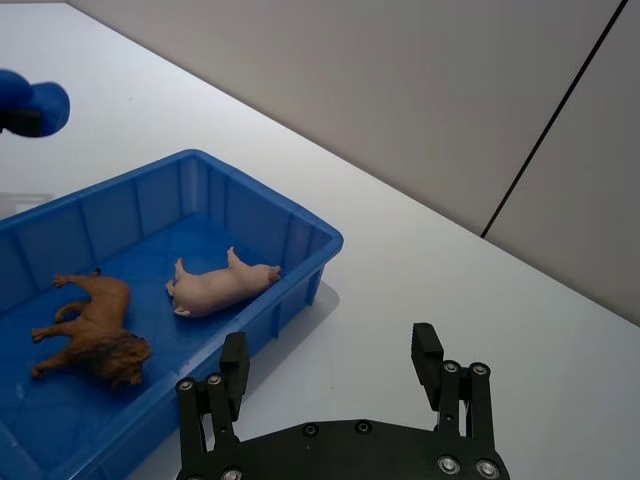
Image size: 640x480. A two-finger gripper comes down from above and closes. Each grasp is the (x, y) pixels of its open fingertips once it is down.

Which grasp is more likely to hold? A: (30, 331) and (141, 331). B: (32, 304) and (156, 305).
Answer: A

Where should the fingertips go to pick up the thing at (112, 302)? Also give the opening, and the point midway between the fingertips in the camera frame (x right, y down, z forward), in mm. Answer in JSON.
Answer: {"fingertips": [[14, 353], [147, 330]], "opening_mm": 82, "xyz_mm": [-163, 71, 274]}

